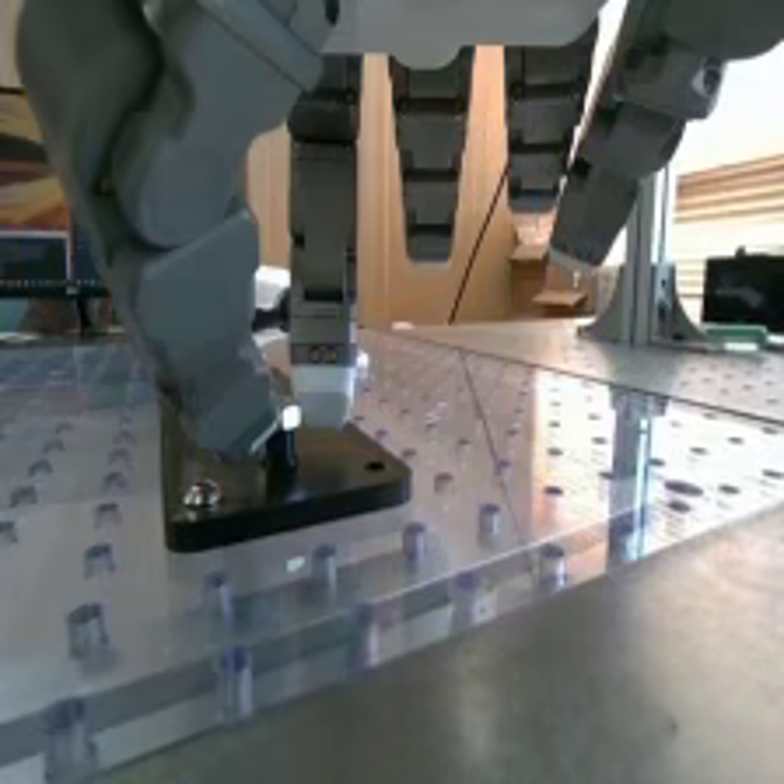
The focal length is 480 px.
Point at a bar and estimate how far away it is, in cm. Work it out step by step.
Pixel: (344, 495)
Endpoints: (162, 477), (407, 477)
Apparent span = 407 - 162 = 245 px
Real span ~ 7.0 cm
Distance = focal length * real span / apparent span = 480 * 7.0 / 245 = 13.7 cm
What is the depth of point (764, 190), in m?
2.194
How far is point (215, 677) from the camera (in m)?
0.082
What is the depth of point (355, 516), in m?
0.134
